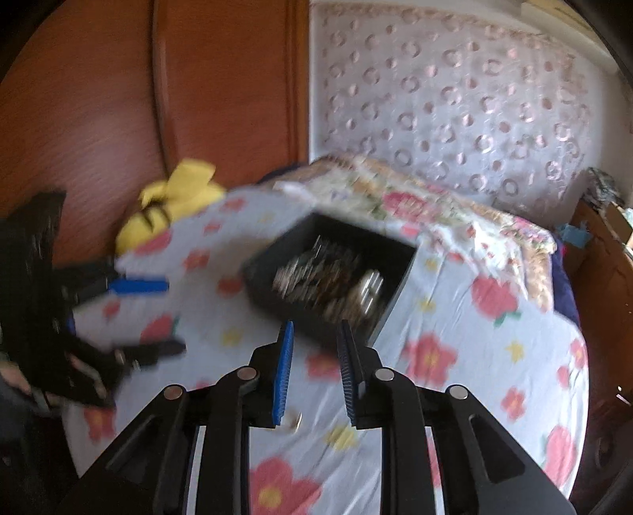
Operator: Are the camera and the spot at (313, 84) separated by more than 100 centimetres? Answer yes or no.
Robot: yes
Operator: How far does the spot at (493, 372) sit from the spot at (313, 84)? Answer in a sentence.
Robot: Between the spot at (313, 84) and the spot at (493, 372), the distance is 237.8 centimetres.
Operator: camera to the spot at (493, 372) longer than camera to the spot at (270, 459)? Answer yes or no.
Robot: yes
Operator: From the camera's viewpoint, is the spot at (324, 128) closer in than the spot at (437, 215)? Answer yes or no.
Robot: no
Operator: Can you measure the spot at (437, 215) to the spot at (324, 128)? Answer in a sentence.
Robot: The spot at (437, 215) and the spot at (324, 128) are 157.5 centimetres apart.
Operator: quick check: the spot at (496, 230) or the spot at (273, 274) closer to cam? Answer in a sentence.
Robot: Of the two, the spot at (496, 230) and the spot at (273, 274), the one nearest the camera is the spot at (273, 274).
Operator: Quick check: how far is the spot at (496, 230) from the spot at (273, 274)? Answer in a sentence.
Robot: The spot at (496, 230) and the spot at (273, 274) sit about 107.8 centimetres from each other.
